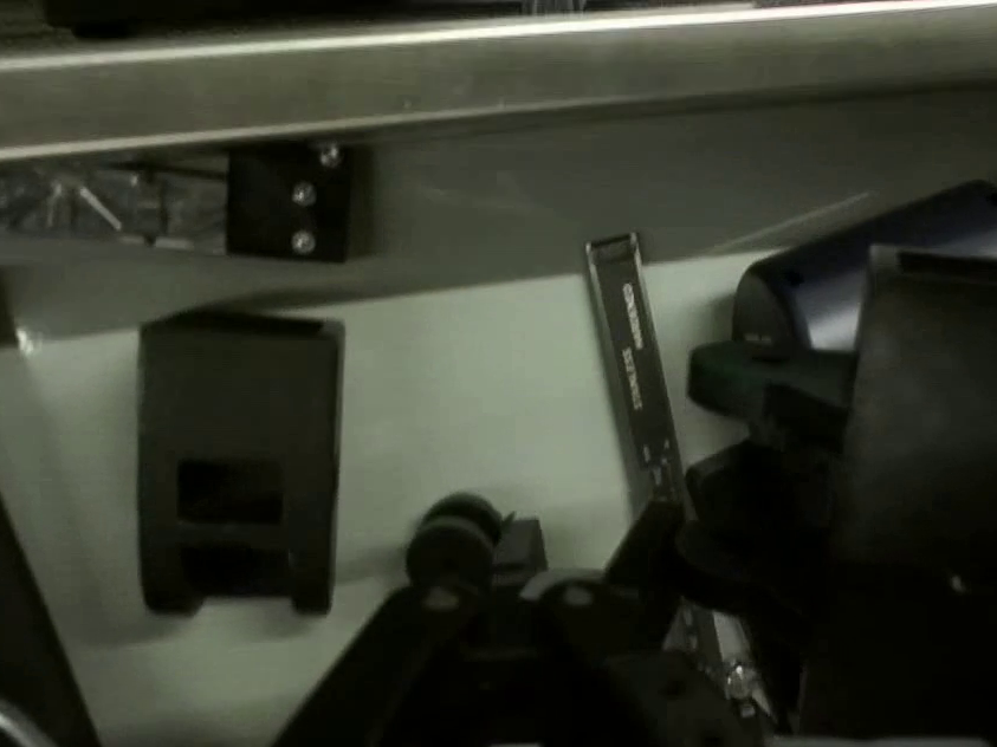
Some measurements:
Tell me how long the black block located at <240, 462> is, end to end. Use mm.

73mm.

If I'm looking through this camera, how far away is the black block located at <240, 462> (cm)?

21.1cm.

